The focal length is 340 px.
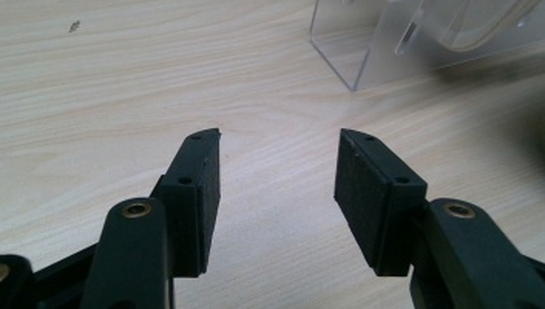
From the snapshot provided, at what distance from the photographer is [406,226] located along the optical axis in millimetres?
83

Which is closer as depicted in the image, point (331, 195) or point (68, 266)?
point (68, 266)

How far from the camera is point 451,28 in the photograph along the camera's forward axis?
8.82 inches

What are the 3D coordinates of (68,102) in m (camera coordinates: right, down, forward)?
(-0.128, -0.033, 0.203)

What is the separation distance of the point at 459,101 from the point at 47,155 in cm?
27.1

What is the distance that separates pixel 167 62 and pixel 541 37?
31.5 centimetres

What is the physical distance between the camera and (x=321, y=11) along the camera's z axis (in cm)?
25.2

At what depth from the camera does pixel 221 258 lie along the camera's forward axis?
0.156 m

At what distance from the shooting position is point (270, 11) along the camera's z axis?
0.955 ft

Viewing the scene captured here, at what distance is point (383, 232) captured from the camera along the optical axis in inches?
3.30

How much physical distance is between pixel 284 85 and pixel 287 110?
2.4 centimetres

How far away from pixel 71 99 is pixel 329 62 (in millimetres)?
180

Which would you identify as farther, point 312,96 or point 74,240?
point 312,96

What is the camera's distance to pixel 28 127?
7.41 inches

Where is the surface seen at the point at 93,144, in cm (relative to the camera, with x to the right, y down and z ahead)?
(-10.3, -0.6, 18.6)

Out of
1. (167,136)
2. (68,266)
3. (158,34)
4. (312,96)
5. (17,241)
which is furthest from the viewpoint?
(158,34)

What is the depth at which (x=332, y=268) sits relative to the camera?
160 mm
